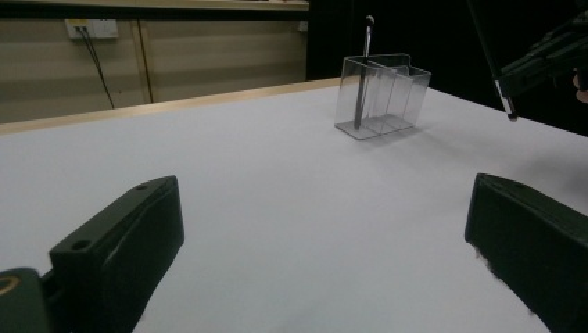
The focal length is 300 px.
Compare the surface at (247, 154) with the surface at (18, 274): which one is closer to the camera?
The surface at (18, 274) is closer.
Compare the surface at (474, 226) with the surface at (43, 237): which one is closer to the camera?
The surface at (474, 226) is closer.
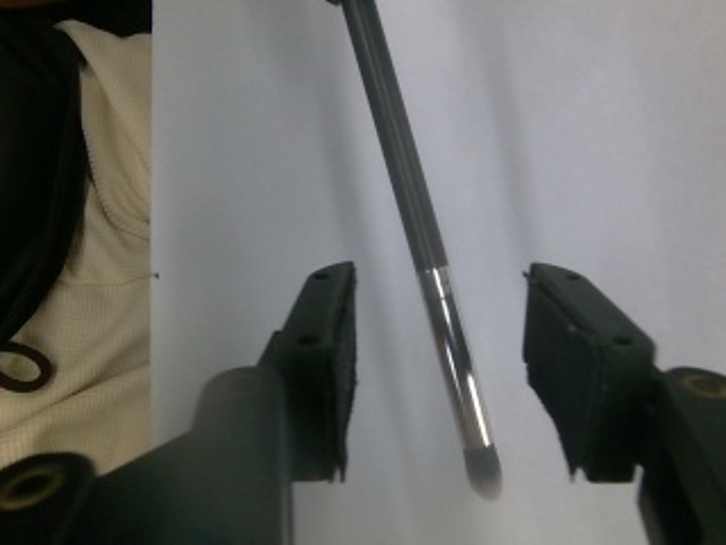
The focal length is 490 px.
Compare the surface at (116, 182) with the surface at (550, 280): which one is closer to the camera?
The surface at (550, 280) is closer.
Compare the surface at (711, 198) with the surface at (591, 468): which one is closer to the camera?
The surface at (591, 468) is closer.
